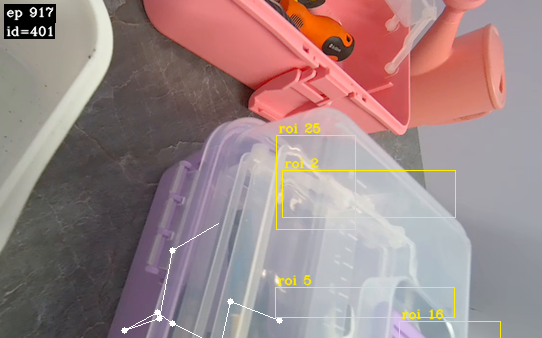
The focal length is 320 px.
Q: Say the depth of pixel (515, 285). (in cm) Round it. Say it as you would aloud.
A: Sixty-two centimetres
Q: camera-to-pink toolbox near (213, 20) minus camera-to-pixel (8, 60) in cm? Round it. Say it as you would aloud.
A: Six centimetres
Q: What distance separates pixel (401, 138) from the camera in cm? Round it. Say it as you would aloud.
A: Fifty-five centimetres
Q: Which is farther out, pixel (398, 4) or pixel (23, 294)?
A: Pixel (398, 4)
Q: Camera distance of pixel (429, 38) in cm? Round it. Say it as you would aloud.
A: Forty-four centimetres
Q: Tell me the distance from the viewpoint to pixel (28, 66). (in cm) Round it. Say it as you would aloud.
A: Fourteen centimetres
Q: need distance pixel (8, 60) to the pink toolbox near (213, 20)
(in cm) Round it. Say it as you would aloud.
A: Eleven centimetres
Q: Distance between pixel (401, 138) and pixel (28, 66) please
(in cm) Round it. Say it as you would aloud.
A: Fifty-one centimetres
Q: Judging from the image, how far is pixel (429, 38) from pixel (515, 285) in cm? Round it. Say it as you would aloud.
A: Forty-three centimetres
